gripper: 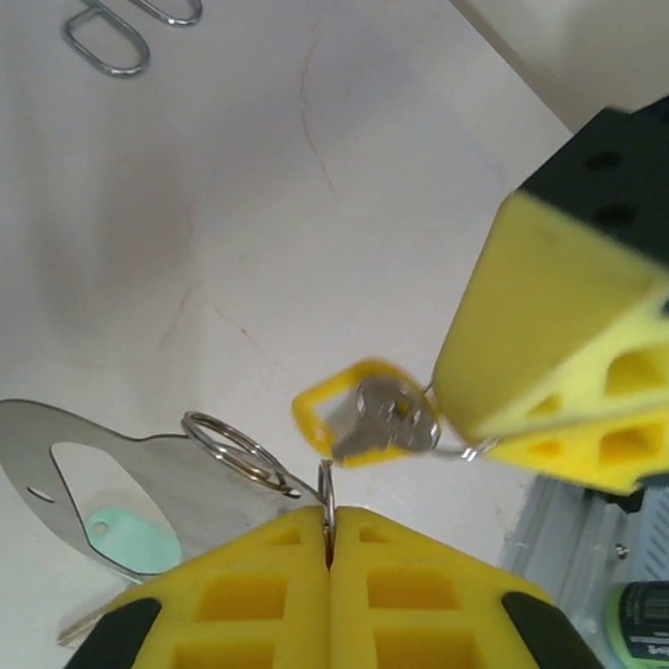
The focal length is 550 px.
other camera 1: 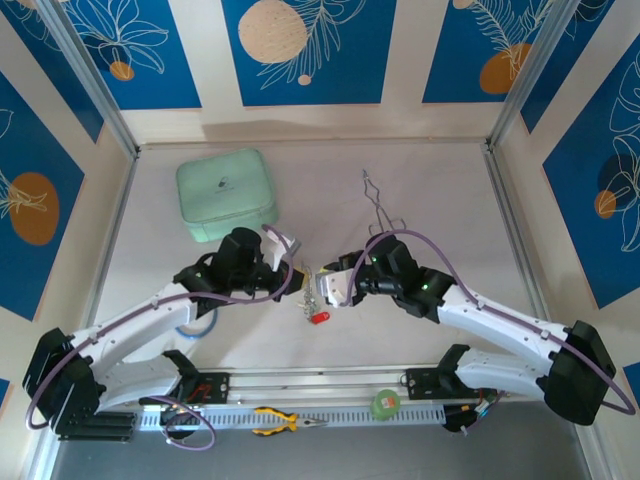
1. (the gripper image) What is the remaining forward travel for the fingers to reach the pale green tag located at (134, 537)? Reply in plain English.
Around 9.7 cm forward.
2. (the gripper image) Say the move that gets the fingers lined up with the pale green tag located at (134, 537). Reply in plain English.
Shift 8.0 cm to the left and 10.2 cm down.
